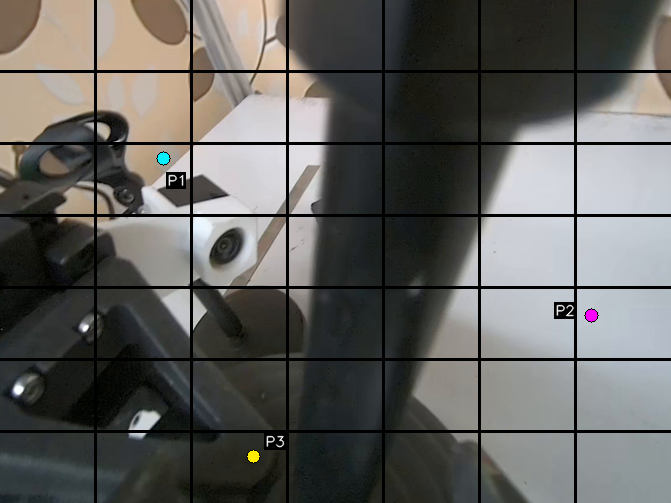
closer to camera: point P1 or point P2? Point P2.
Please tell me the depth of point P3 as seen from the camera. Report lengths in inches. 4.4in.
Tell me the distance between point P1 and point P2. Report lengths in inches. 24.9in.
